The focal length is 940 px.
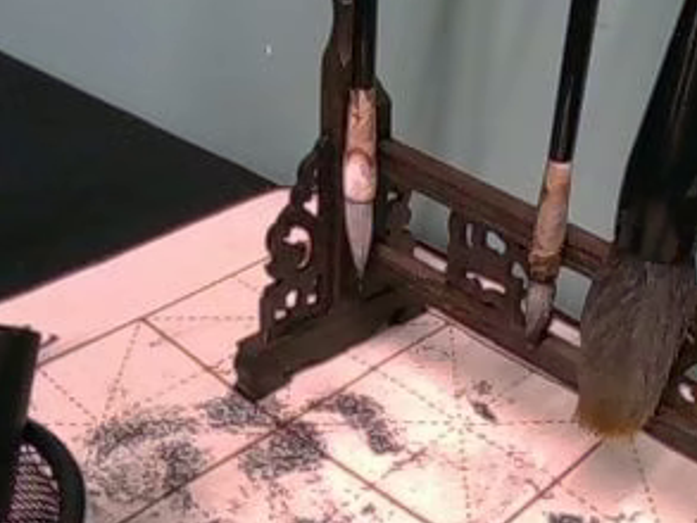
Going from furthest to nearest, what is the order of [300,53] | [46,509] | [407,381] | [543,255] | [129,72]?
[129,72] → [300,53] → [407,381] → [543,255] → [46,509]

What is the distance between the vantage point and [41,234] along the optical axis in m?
0.507

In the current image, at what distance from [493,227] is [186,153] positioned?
310mm

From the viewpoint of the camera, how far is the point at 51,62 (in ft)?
2.325

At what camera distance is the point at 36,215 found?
1.719 feet

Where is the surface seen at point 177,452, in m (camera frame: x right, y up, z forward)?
(-0.064, -0.073, 0.368)

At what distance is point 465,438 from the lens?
1.214 ft

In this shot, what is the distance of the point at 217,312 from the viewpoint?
44.5cm

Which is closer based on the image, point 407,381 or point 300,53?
point 407,381

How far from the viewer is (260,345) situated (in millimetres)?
388

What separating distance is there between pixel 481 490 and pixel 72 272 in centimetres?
23.7

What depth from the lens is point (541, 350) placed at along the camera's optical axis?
1.061 feet

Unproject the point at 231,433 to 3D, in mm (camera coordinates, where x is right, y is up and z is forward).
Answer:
(-44, -68, 376)

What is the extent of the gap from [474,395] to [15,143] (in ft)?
1.152

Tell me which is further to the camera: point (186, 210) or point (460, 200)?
point (186, 210)

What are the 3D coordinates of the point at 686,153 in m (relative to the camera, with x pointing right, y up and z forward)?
(0.087, 0.028, 0.231)

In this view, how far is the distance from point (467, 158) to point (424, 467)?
0.173 metres

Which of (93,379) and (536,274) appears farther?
(93,379)

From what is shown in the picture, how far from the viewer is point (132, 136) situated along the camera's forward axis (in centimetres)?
61.0

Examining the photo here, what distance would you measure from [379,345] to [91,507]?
0.139m

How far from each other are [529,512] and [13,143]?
0.409 meters

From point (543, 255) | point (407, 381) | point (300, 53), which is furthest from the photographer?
point (300, 53)

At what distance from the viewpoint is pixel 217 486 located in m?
0.352
